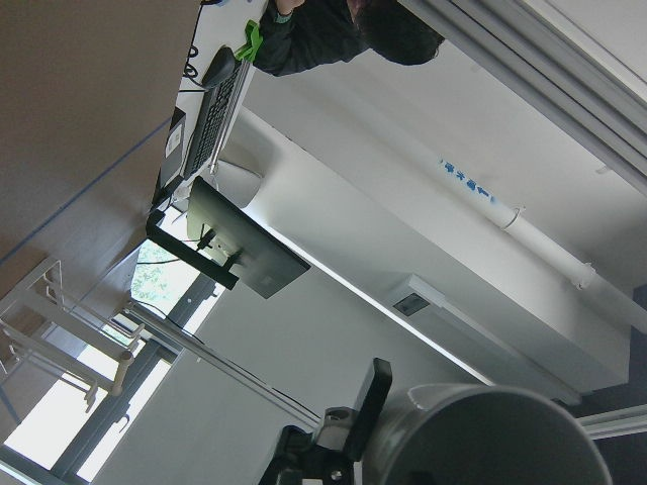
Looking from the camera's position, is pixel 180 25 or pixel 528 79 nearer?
pixel 528 79

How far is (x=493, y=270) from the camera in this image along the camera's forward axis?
2540mm

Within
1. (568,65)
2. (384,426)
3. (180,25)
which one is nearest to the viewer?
(384,426)

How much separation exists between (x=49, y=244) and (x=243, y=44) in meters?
0.774

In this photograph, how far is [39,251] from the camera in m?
0.613

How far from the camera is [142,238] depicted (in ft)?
3.469

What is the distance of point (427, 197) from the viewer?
8.400ft

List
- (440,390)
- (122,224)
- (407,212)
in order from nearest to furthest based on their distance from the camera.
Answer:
(440,390), (122,224), (407,212)

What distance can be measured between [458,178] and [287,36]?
4.935 feet

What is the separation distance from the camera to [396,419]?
22.0cm

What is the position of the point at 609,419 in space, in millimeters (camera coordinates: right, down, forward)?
(482, 296, 791)

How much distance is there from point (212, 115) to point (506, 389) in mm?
1219

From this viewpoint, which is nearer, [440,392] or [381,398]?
[440,392]

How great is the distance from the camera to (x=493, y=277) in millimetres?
2521

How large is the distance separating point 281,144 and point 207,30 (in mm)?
1495

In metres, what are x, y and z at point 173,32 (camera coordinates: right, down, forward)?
(-0.181, -0.255, 0.563)

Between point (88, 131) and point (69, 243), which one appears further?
point (69, 243)

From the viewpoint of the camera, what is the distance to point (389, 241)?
102.52 inches

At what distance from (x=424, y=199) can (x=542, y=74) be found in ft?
6.962

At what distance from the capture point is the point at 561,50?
43.2 centimetres

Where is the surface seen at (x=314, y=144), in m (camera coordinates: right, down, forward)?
(-0.047, -0.514, 2.408)

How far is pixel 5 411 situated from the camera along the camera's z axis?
938 mm

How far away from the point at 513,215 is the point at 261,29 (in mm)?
1822
